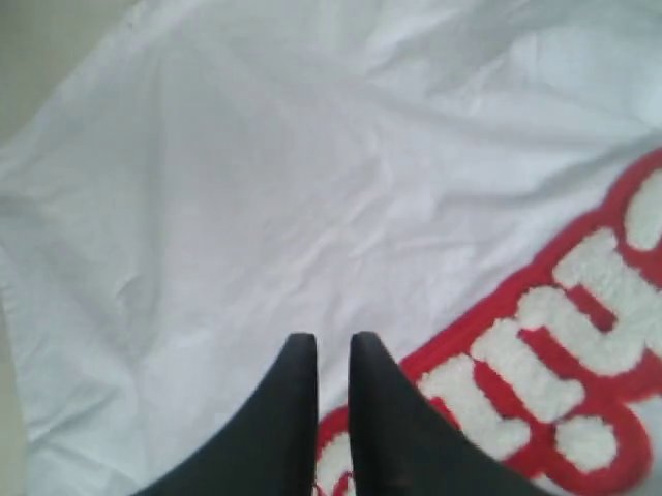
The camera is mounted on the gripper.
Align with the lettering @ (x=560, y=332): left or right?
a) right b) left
a)
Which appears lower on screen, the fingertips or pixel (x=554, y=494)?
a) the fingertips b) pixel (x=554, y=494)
b)
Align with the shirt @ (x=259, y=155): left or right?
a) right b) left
b)
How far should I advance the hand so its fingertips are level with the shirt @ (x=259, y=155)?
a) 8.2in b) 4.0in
a)
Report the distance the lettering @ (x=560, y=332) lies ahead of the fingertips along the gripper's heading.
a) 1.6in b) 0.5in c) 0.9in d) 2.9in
d)
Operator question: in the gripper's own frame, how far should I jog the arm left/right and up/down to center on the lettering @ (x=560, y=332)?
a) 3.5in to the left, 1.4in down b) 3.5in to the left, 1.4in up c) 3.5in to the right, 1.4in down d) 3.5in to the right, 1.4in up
c)
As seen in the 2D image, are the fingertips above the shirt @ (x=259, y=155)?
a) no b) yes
a)
